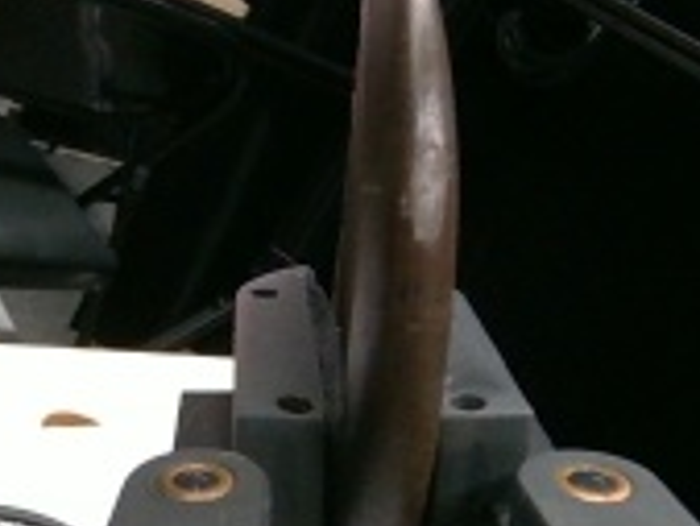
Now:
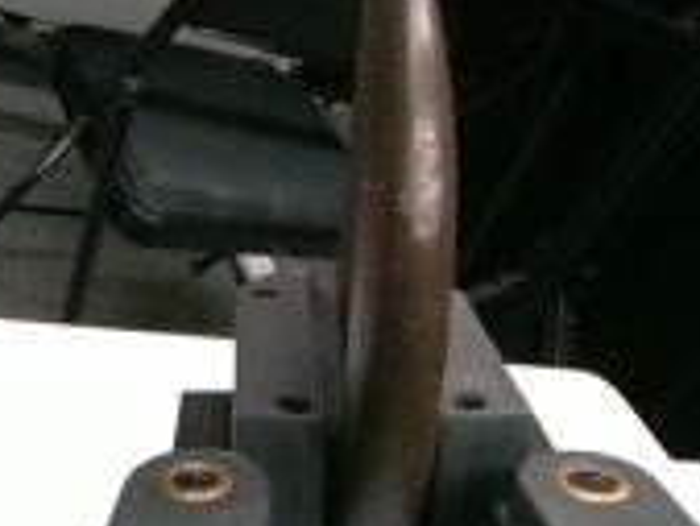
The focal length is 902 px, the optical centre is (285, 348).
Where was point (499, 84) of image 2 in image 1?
[200, 123]
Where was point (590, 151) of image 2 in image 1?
[292, 185]
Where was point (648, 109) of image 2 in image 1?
[336, 147]
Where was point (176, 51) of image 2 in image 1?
out of view
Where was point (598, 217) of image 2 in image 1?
[303, 243]
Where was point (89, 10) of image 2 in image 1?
out of view
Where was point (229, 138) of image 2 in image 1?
out of view
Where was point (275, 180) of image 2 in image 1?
out of view
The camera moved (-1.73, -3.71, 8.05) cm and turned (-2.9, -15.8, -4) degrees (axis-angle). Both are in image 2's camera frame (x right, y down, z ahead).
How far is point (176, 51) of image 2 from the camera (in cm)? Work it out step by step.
In image 1: out of view, so can't triangulate
Estimated depth ≈ 119.3 cm
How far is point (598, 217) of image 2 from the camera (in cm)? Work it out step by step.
In image 1: (303, 243)
Lens distortion: small
With the camera's turn undone = (303, 243) rotated by (2.9, 15.8, 4) degrees = (570, 201)
Parallax in x = 570 − 598 = -28 px
Pixels from centre = 570 − 285 = 285 px
Depth = (focal length × move right − pixels from centre × move ahead) ÷ parallax = (902 × (-1.73) − 285 × 8.05) ÷ (-28) = (-1560.46 − 2294.25) ÷ (-28) = -3854.71 ÷ (-28) = 137.7 cm
